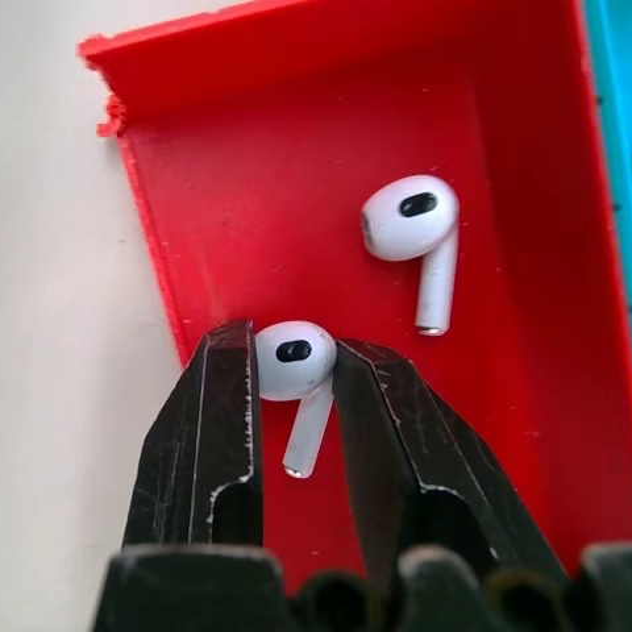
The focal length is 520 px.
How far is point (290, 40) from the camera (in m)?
0.088
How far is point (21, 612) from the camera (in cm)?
11.7
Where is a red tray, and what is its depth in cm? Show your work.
Position in the image: (262, 115)
Edge pixels: (171, 322), (614, 252)
Apparent span = √((614 − 171)² + (322 − 252)²) = 448 px
True span ≈ 8.5 cm
Distance from the camera = focal length × true span ÷ apparent span = 520 × 8.5 ÷ 448 = 9.9 cm
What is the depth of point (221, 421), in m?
0.068
